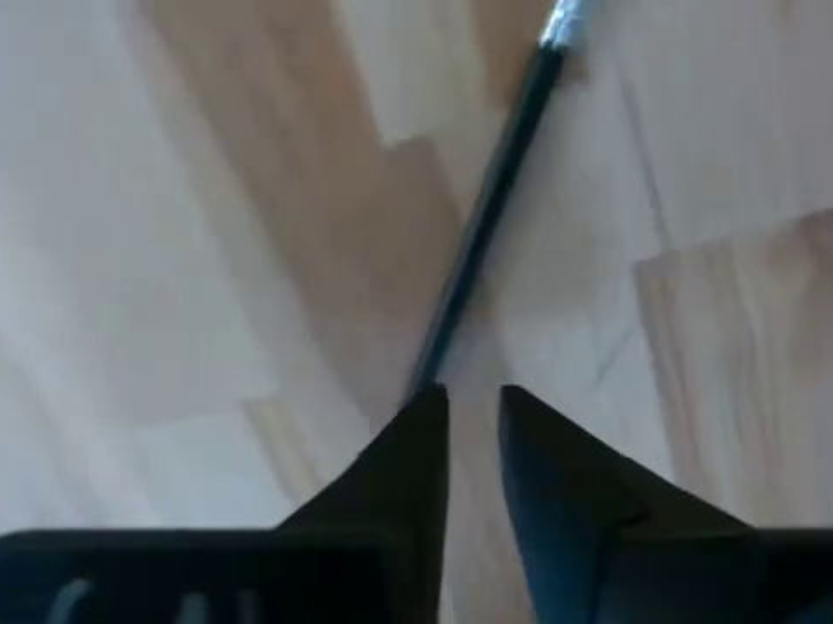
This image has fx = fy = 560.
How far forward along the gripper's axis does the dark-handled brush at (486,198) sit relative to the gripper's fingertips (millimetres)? Something like 25 mm.
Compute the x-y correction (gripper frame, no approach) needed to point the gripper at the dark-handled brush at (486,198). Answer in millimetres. It's 2 mm right and 38 mm up.
